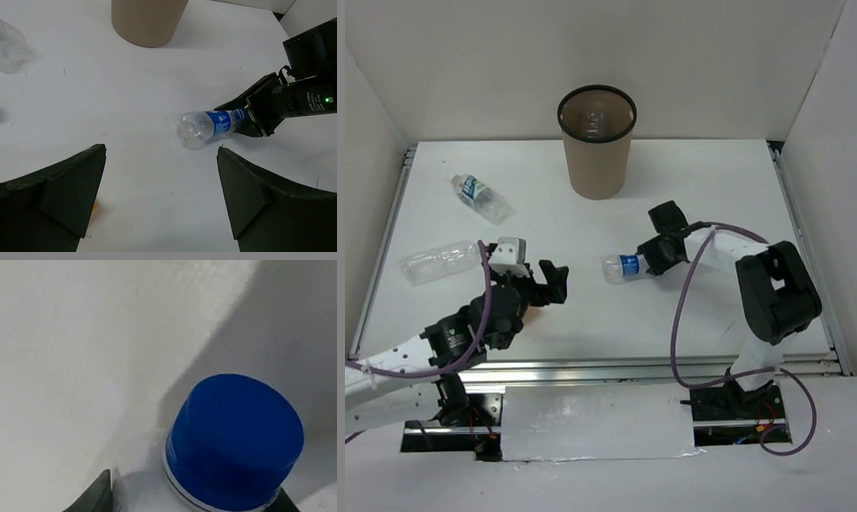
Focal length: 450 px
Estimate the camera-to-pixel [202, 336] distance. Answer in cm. 13.7 cm
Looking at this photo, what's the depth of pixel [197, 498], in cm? 10.5 cm
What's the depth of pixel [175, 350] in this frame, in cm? 14.6 cm
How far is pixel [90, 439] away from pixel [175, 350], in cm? 7.3 cm
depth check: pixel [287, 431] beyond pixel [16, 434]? no
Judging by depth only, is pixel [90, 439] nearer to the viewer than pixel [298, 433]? no
